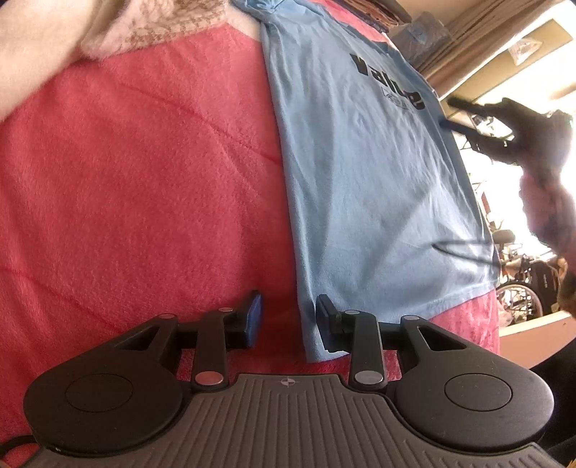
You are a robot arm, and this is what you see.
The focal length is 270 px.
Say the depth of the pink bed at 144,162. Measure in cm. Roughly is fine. 12
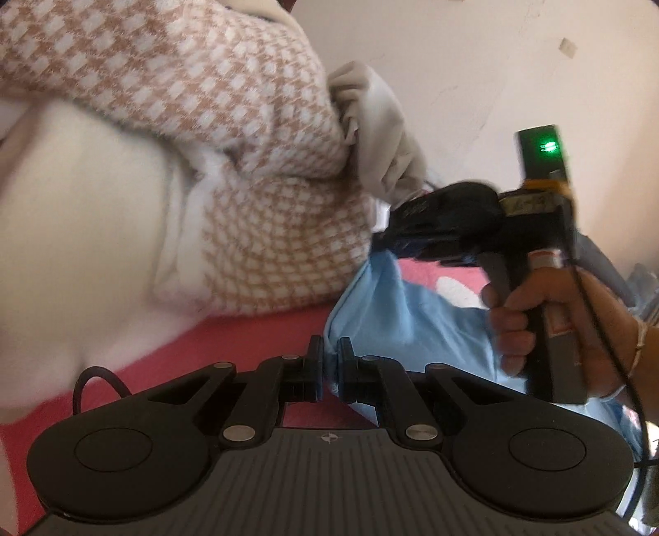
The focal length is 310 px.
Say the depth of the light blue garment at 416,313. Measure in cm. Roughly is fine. 26
